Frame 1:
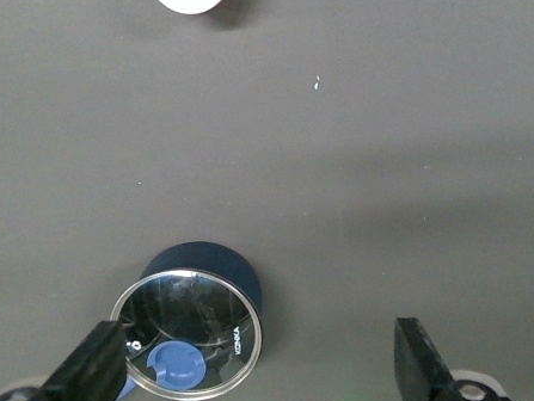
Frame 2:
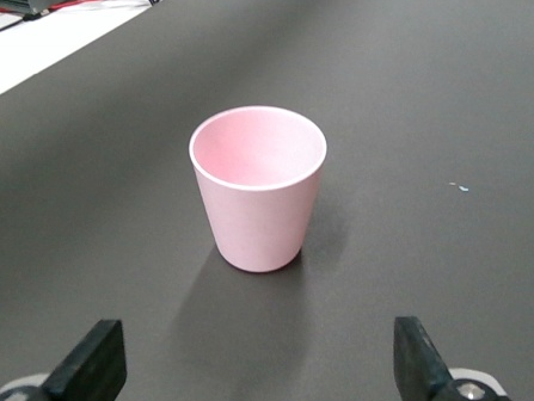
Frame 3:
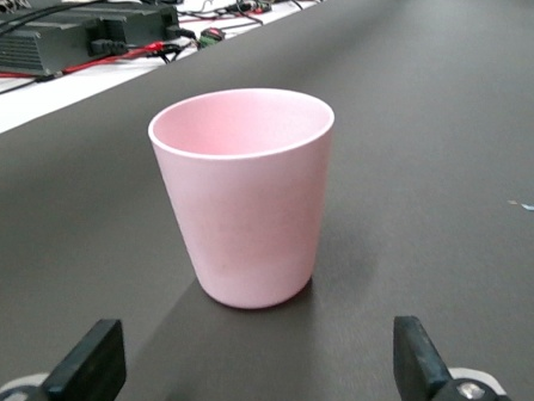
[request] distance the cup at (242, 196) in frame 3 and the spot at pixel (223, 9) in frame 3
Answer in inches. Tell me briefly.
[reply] The distance is about 37 inches.
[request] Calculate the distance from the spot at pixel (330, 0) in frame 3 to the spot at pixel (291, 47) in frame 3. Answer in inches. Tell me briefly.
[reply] Around 19 inches, point to point.
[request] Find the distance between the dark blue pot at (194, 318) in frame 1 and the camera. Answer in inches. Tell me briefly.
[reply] Looks like 21 inches.
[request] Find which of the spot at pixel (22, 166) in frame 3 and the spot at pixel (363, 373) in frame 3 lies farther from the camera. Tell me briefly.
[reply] That would be the spot at pixel (22, 166) in frame 3.
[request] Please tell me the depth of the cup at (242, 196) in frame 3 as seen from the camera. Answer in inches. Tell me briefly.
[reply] About 7 inches.
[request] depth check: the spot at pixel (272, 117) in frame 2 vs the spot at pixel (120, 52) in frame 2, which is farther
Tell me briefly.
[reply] The spot at pixel (120, 52) in frame 2 is the more distant one.
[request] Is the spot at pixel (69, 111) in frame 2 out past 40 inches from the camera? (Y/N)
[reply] N
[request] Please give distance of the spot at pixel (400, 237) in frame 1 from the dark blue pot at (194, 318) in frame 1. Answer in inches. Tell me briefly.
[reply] Around 11 inches, point to point.
